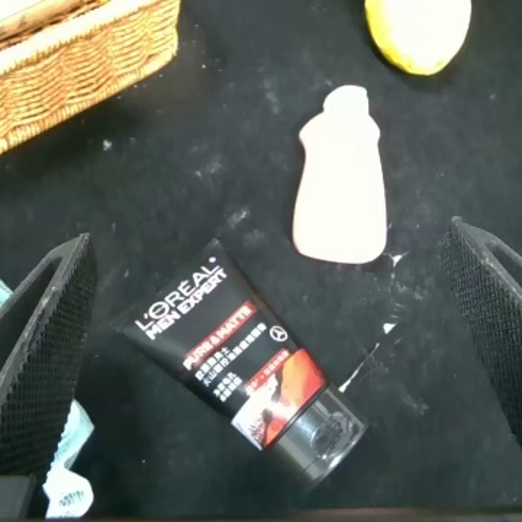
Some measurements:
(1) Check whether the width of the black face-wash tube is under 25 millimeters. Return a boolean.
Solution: false
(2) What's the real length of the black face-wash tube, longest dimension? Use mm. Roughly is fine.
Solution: 122 millimeters.
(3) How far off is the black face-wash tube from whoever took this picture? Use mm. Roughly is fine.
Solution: I'd estimate 238 millimeters.
